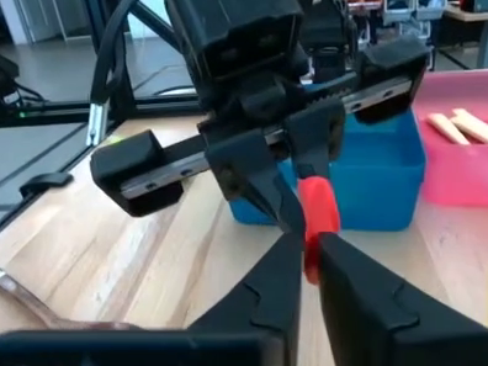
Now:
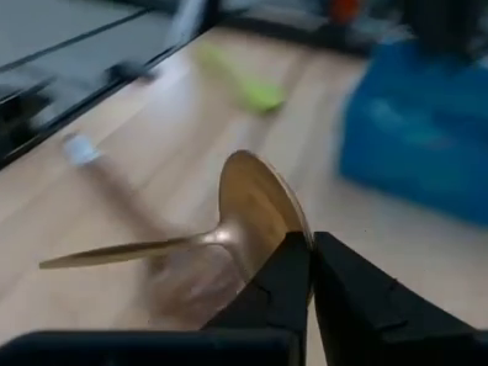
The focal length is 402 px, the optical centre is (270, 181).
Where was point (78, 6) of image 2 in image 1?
[22, 134]
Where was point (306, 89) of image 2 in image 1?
hidden
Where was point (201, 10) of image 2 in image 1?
[108, 110]
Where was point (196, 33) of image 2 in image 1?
[108, 131]
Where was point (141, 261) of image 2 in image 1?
out of view
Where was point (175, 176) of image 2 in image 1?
[87, 269]
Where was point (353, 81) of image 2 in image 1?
hidden
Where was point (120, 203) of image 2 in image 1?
[31, 310]
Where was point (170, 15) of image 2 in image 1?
[86, 124]
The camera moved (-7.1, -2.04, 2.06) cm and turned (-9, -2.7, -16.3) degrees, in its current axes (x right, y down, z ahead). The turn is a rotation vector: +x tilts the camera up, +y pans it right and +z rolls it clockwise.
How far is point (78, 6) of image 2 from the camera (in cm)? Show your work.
In image 1: (22, 134)
Lens distortion: small
With the camera's turn undone = (22, 134) rotated by (9, 2.7, 16.3) degrees = (69, 4)
Shift in x = 69 − 78 = -9 px, too small to triangulate
Depth by eye ≈ 291.4 cm
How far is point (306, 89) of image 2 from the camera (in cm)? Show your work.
In image 1: hidden, so can't triangulate
Depth by eye ≈ 51.9 cm
